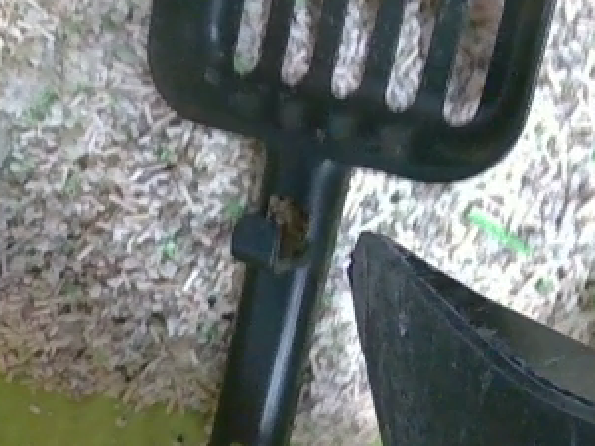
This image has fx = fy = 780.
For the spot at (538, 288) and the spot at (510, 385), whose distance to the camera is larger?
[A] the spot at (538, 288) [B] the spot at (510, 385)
A
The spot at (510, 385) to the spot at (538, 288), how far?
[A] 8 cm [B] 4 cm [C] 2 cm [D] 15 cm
D
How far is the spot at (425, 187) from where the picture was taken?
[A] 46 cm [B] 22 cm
B
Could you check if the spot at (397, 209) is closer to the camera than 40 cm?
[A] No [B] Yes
B
